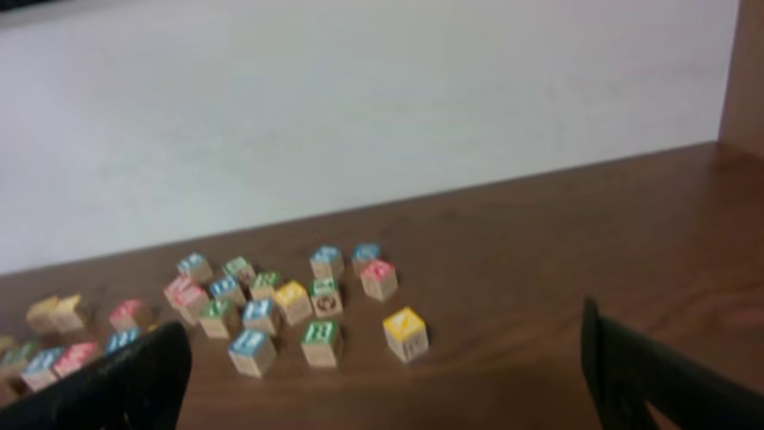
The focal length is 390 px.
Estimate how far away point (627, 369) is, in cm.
7.7
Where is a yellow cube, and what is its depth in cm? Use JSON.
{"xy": [293, 299], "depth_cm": 42.2}
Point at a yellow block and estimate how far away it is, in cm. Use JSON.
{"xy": [404, 323], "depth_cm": 35.6}
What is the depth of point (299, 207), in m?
0.65
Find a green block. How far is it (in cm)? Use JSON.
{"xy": [322, 332], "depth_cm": 36.8}
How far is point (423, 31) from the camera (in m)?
0.53
